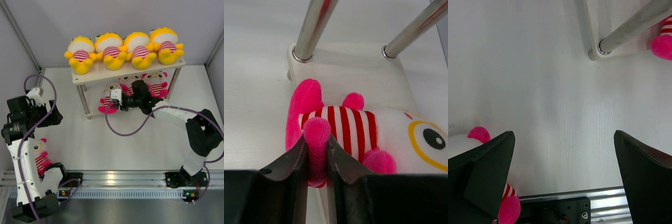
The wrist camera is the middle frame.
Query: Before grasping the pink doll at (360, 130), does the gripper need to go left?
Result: nope
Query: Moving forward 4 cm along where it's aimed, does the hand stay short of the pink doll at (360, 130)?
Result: nope
